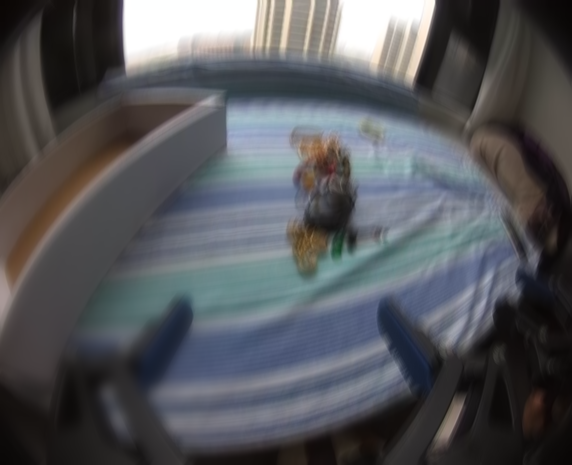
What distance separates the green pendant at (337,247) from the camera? It's about 26.4 cm away.
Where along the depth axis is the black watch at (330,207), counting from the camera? Somewhere near 31.0 cm.
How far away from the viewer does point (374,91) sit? Estimated at 62.6 cm.
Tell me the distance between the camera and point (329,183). It's 29.6 cm away.
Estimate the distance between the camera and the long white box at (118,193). Around 18.8 cm.
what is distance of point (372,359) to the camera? 18.5 cm.
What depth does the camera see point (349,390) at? Around 16.5 cm.
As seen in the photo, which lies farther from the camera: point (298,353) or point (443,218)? Point (443,218) is deeper.
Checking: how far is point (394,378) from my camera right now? Looks like 17.2 cm.
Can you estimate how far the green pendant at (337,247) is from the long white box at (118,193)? Estimated: 26.4 cm.
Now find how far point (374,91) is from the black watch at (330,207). Roughly 63.8 cm in a straight line.
